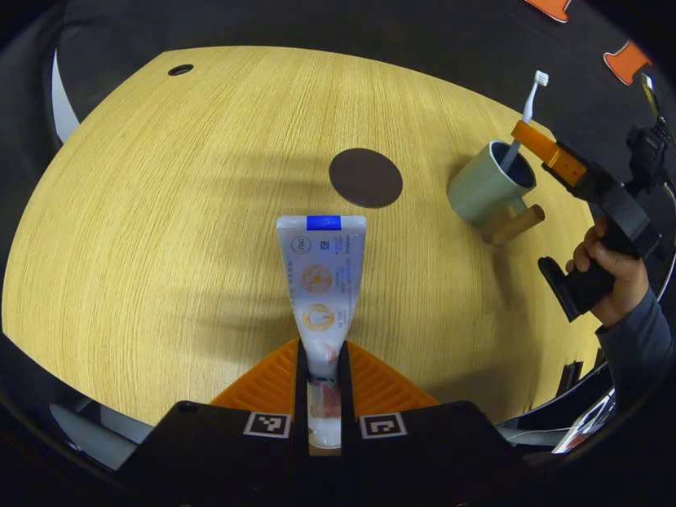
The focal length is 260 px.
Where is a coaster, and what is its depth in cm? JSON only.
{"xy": [366, 178], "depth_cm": 32.8}
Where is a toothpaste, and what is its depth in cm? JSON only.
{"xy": [322, 272], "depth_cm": 12.0}
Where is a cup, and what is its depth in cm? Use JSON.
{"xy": [484, 182], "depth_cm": 26.7}
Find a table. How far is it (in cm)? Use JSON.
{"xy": [167, 219], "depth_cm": 26.7}
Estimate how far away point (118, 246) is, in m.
0.241
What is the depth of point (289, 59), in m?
0.469
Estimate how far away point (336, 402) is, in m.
0.114
